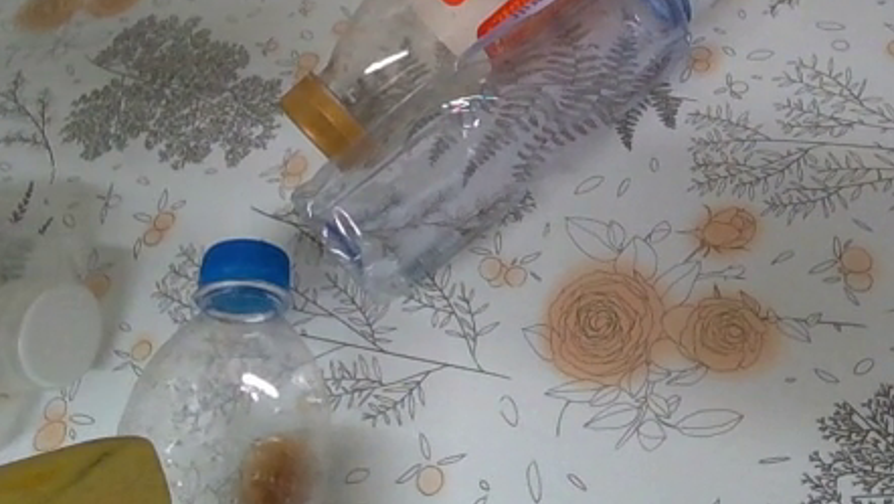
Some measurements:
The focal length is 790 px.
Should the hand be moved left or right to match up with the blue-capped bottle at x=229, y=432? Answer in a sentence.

Compared with the jaws, the blue-capped bottle at x=229, y=432 is off to the left.

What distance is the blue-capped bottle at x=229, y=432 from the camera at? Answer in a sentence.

The range from the camera to the blue-capped bottle at x=229, y=432 is 0.243 m.

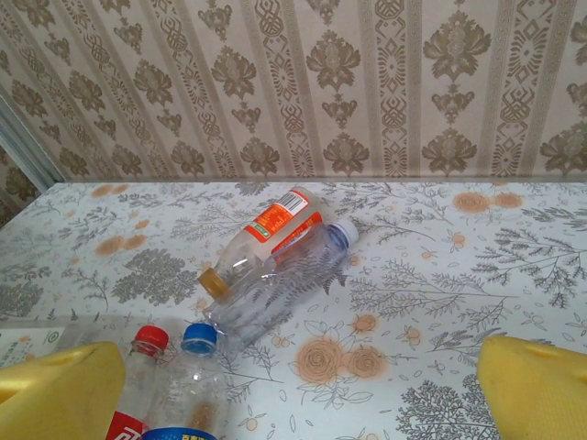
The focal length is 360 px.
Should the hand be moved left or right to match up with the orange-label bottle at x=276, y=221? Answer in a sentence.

Compared with the jaws, the orange-label bottle at x=276, y=221 is off to the left.

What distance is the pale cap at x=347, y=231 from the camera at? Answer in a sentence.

The range from the camera to the pale cap at x=347, y=231 is 0.389 m.

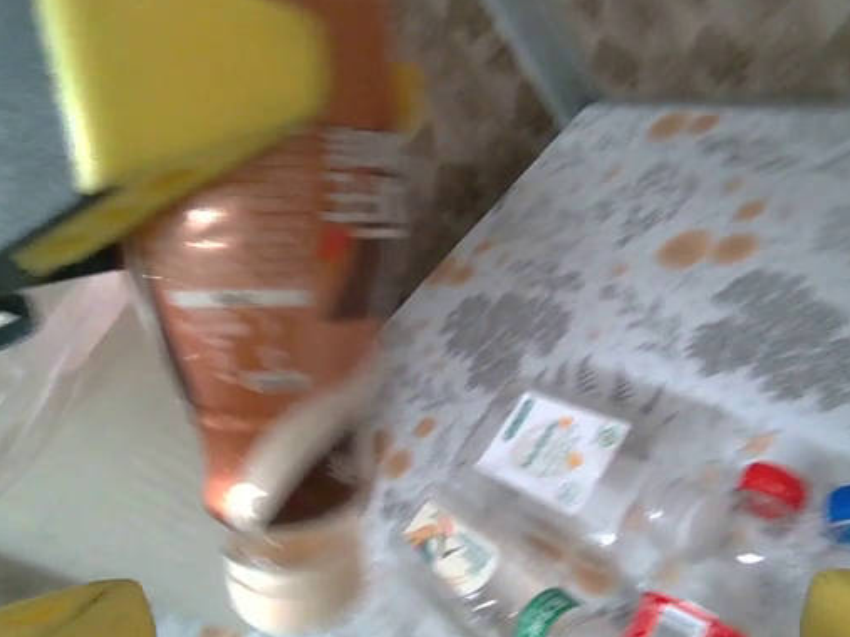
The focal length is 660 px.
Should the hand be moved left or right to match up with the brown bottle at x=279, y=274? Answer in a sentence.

Compared with the jaws, the brown bottle at x=279, y=274 is off to the left.

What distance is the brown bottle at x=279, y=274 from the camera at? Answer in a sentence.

The range from the camera to the brown bottle at x=279, y=274 is 0.118 m.

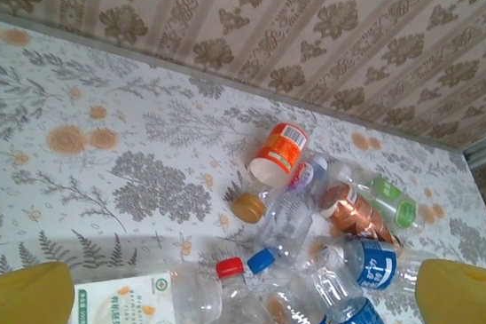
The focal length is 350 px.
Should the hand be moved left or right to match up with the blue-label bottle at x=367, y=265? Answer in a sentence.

Compared with the jaws, the blue-label bottle at x=367, y=265 is off to the right.

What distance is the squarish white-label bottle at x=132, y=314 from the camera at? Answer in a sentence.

The range from the camera to the squarish white-label bottle at x=132, y=314 is 0.302 m.

